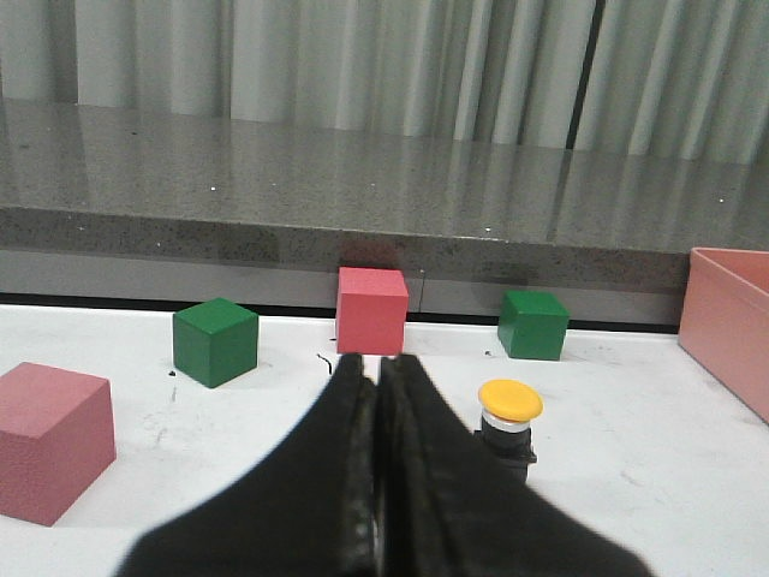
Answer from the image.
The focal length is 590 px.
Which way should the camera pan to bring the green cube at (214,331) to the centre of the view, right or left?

left

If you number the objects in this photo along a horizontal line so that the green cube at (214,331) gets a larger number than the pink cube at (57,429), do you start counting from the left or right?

left

